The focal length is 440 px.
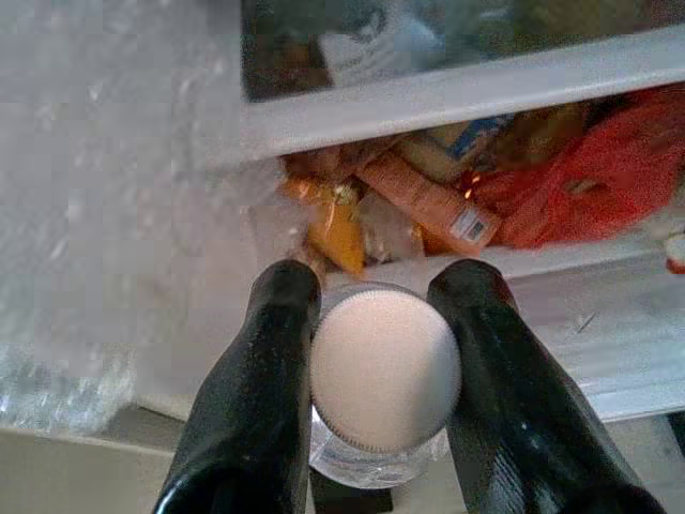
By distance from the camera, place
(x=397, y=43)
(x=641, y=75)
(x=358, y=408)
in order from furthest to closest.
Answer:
(x=397, y=43) > (x=641, y=75) > (x=358, y=408)

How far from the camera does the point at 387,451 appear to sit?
73mm

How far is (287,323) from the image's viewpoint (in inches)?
2.94

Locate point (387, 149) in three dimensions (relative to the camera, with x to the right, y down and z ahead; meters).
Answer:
(0.042, -0.106, 0.435)

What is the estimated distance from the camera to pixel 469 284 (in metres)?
0.09

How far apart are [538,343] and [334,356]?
0.113 feet

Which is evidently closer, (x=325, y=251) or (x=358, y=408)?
(x=358, y=408)

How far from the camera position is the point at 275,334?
7.1 cm

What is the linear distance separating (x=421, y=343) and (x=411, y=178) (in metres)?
0.37

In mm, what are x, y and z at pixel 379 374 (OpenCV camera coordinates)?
(6, 21, 77)

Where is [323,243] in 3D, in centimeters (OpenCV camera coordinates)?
(-2.3, -1.3, 45.3)

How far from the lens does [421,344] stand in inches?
3.10

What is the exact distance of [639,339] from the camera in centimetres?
49.6

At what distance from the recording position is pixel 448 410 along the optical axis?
7.6 centimetres

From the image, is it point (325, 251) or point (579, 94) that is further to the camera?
point (325, 251)

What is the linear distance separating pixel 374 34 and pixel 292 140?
0.14m

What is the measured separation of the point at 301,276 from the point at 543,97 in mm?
199

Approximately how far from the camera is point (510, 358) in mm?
66

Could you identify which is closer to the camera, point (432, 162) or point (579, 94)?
point (579, 94)

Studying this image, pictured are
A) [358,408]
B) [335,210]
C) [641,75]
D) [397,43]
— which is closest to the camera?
[358,408]

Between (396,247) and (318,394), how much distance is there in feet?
1.31

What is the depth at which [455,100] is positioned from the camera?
9.30 inches

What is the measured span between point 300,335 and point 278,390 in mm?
14
